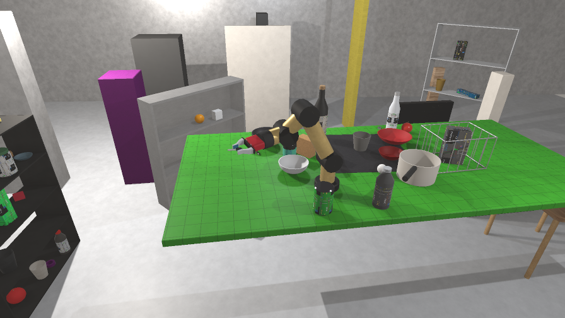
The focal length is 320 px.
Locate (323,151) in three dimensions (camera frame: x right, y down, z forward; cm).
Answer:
(16.0, -3.0, 125.0)

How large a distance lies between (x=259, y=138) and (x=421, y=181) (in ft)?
2.359

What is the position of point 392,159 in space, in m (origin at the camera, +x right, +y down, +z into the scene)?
(0.530, 0.002, 1.557)

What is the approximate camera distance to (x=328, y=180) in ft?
4.350

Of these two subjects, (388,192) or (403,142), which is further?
(403,142)

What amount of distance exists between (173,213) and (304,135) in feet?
2.379

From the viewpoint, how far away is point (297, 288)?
182.3 cm

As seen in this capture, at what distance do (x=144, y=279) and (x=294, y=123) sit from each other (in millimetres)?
1356

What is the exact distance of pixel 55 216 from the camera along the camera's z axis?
2002mm

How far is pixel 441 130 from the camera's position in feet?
6.303

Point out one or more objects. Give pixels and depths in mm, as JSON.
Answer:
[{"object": "pot", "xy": [420, 173], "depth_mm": 1354}, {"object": "bowl", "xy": [293, 163], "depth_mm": 1528}, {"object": "bottle", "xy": [393, 111], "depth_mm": 1836}]

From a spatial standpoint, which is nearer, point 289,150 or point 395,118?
point 289,150

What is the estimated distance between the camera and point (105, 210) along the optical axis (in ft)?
7.940

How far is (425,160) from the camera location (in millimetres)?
1485

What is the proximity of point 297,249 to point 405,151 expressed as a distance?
984mm

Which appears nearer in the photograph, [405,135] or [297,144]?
[297,144]

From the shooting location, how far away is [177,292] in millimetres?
1788

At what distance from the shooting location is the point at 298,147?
1621 mm
